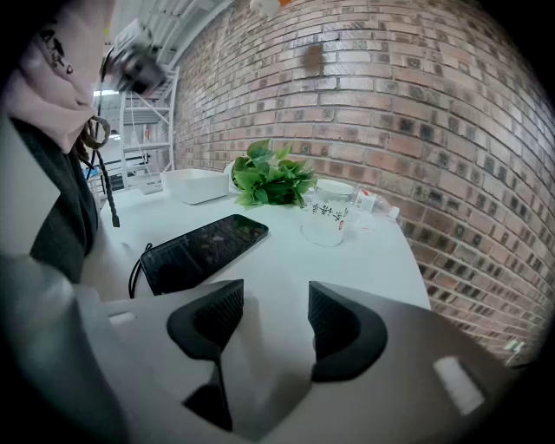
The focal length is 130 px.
Operator: Measured from the camera, is the box located at (195,184) farther than the black phone located at (200,252)? Yes or no?
Robot: Yes.
Operator: How much distance separates the camera from the surface at (345,238)? (Unit: m)
Robot: Around 0.209 m.
Operator: please estimate depth for the surface at (264,267)
(Unit: m)
Robot: Looks like 0.141 m.
Operator: Is the surface at (284,294) in front of the surface at (251,329), as seen from the camera? Yes or no?
Robot: No.
Operator: How much farther from the camera is the surface at (175,156) than the surface at (219,108)? (Unit: m)
Robot: Close to 0.624 m.
Operator: How far from the camera would you say the surface at (197,199) is? (Unit: m)
Robot: Around 0.269 m.
Operator: Compute the norm of the vector from the black phone located at (200,252) to the box located at (195,184). (Unit: m)
Robot: Roughly 0.187 m.
